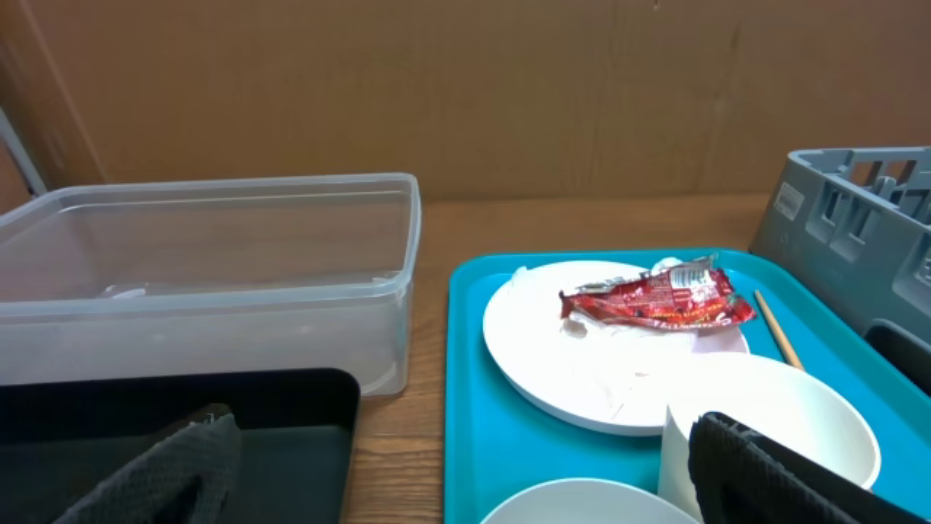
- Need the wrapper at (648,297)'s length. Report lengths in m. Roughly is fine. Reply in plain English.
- End to end, the wrapper at (648,297) spans about 0.13m.
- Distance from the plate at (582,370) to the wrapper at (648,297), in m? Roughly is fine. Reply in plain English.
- The wrapper at (648,297) and the plate at (582,370) sit about 0.07m from each other.
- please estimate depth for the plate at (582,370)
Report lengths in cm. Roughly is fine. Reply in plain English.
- The plate at (582,370) lies at roughly 34cm from the camera.
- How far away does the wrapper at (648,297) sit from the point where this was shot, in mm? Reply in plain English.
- The wrapper at (648,297) appears at a camera distance of 345mm.
